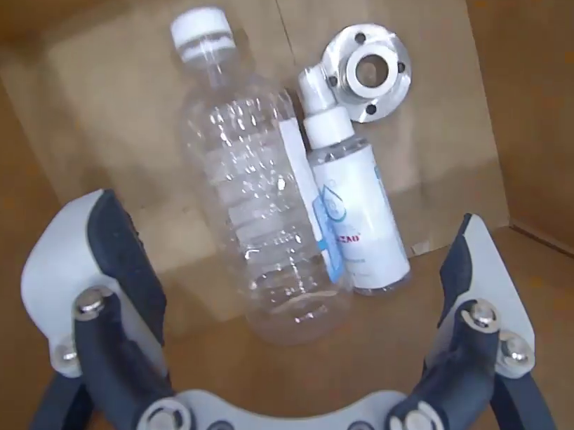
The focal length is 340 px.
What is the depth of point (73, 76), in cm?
20.5
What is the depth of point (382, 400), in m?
0.06
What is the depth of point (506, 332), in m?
0.08
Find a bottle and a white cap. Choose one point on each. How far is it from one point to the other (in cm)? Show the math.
Bottle: pixel (239, 132), depth ≈ 16.9 cm
White cap: pixel (196, 24), depth ≈ 16.3 cm
Difference across the image ≈ 5.7 cm
Depth difference = 16.9 - 16.3 = 0.6 cm
Distance = sqrt(difference across the image^2 + depth difference^2) = sqrt(5.7^2 + 0.6^2) = 5.7 cm
